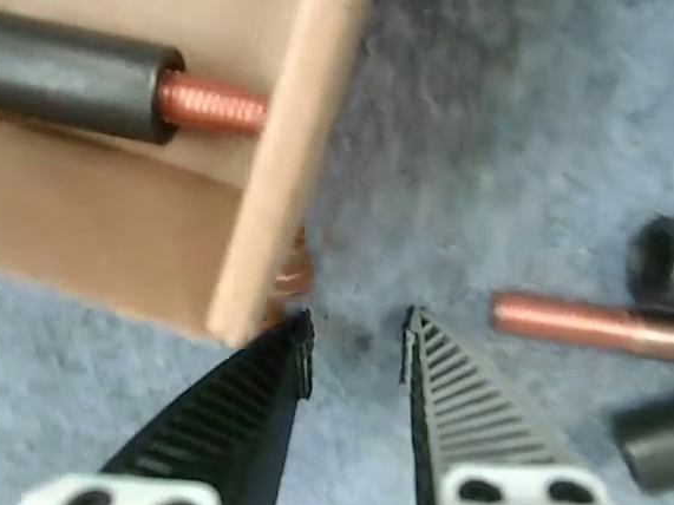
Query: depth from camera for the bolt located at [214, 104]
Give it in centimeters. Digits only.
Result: 9.6
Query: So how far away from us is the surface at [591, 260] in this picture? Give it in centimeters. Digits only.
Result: 11.5
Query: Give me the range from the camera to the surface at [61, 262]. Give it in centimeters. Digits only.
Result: 7.3
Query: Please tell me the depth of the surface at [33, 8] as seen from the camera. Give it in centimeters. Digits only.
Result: 10.4
